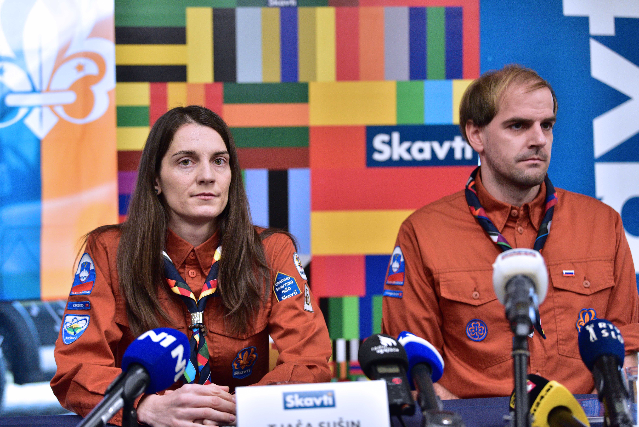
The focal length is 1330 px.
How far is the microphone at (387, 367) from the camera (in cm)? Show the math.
Edge pixels: (379, 334), (392, 415)
Actual size across the line of sight: about 12.9 cm
Size in the image = sqrt((392 - 379)^2 + (415 - 334)^2) = 82 px
Distance = focal length * actual size / size in the image = 1330 * 12.9 / 82 = 209.2 cm
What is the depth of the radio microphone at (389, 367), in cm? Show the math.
Edge pixels: (374, 334), (401, 415)
Actual size across the line of sight: about 13.3 cm
Size in the image = sqrt((401 - 374)^2 + (415 - 334)^2) = 85 px
Distance = focal length * actual size / size in the image = 1330 * 13.3 / 85 = 208.1 cm
